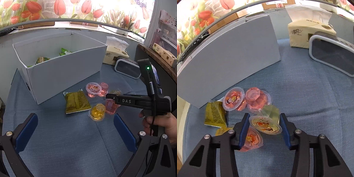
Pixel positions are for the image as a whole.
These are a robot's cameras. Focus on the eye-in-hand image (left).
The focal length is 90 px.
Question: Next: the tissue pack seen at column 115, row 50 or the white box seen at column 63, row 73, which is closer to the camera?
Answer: The white box.

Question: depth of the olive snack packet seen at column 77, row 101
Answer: 23.8 centimetres.

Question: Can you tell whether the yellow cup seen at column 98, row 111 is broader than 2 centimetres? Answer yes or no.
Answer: Yes.

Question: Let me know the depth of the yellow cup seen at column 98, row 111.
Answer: 22.3 centimetres.

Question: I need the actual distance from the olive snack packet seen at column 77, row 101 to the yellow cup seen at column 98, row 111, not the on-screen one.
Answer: 6.0 centimetres.

